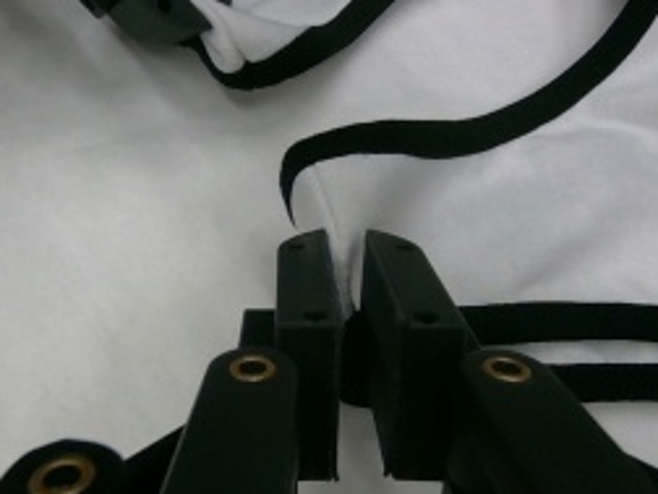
Pixel (426, 440) — depth in metres? Number only.
0.075
For this image, is the camera closer to pixel (129, 6) or not, when compared with pixel (625, 69)? Return a boolean.
true
What's the distance between pixel (259, 181) and pixel (176, 348) in metres? Number only.
0.048
closest to cam between pixel (259, 181) and pixel (176, 348)?
pixel (176, 348)
Depth reading at pixel (390, 422) in metres? Number only.
0.077
In this picture, how far from the camera is pixel (262, 273) in metres? Number only.
0.114
